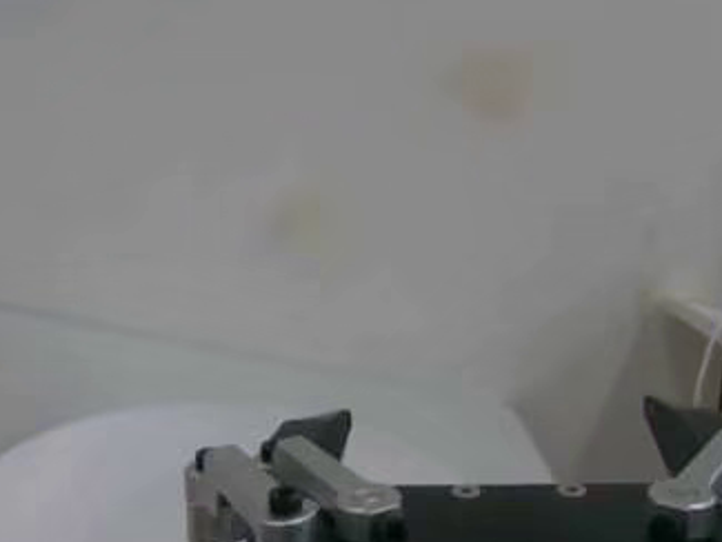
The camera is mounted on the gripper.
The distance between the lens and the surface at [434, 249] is 757 mm.
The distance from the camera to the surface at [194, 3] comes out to 709 mm.
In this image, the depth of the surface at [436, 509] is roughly 160 mm.
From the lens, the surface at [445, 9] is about 717 mm away.
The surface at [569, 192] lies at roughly 754 mm from the camera.
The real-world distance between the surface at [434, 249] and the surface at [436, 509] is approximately 605 mm.
